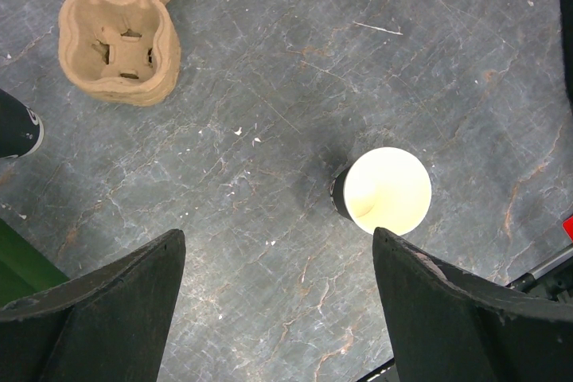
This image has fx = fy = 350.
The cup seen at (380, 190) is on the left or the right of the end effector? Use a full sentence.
With the gripper as reference, the cup seen at (380, 190) sits to the right.

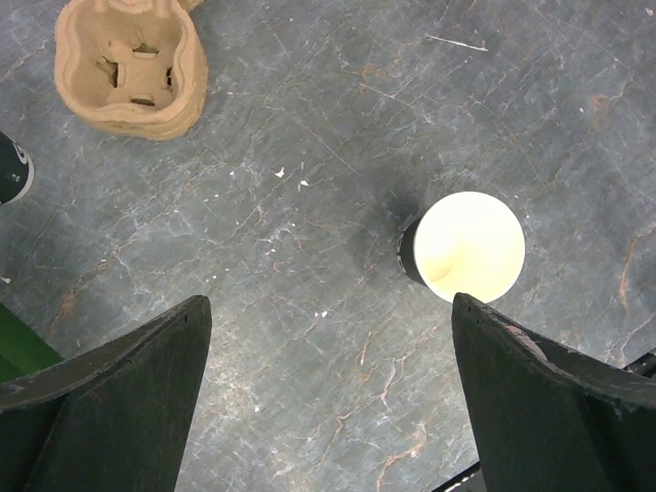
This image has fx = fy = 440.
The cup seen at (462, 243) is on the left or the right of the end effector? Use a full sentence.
With the gripper as reference, the cup seen at (462, 243) sits to the right.

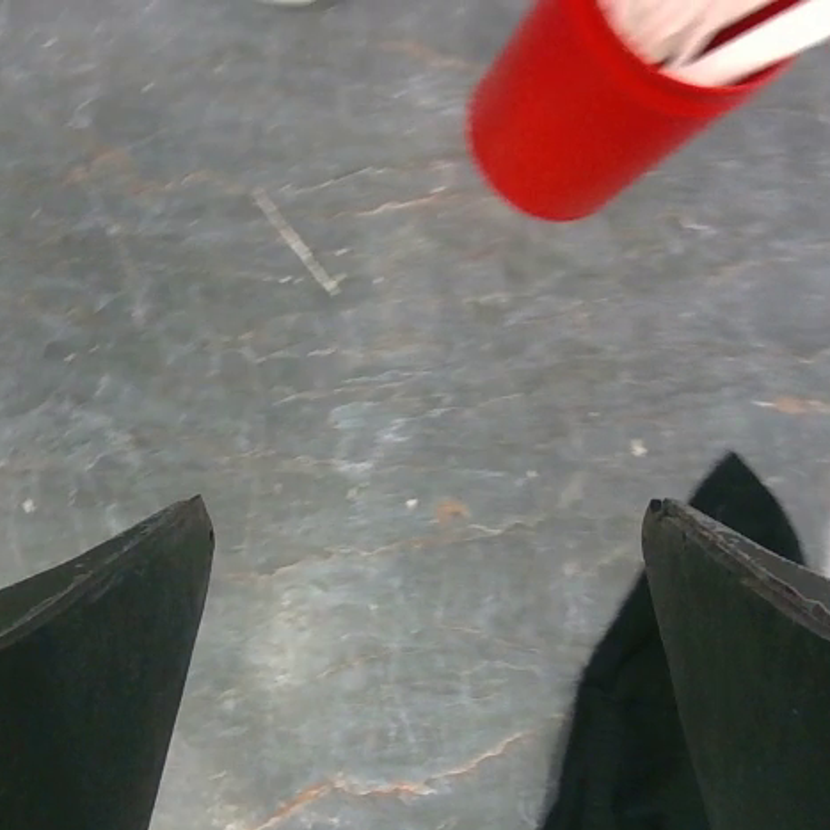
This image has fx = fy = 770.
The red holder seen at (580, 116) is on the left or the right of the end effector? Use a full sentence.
With the gripper as reference, the red holder seen at (580, 116) sits to the right.

